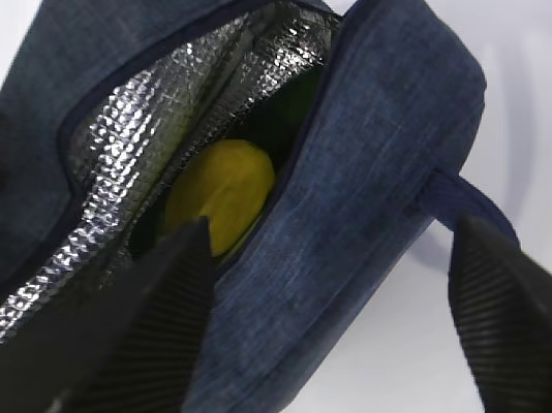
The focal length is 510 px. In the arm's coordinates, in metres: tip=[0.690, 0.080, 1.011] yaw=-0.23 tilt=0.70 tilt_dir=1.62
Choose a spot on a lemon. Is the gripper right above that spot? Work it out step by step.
Lemon: at (225, 184)
Spot straight below the gripper: (353, 258)
Gap right in the picture: about -0.066 m
Gap up in the picture: about 0.035 m
Picture right, in the arm's axes = (cos(yaw), sin(yaw)) = (cos(-0.23), sin(-0.23)) = (0.974, -0.228)
Picture up, in the arm's axes = (-sin(yaw), cos(yaw)) = (0.228, 0.974)
Move = gap right * picture right + gap up * picture up = -0.066 * (0.974, -0.228) + 0.035 * (0.228, 0.974) = (-0.056, 0.049) m
New position = tip + move = (0.690, 0.080) + (-0.056, 0.049) = (0.634, 0.129) m
Length of the move = sqrt((-0.056)^2 + 0.049^2) = 0.074 m
Lined up (within 0.02 m)? 0.074 >= 0.02, so no
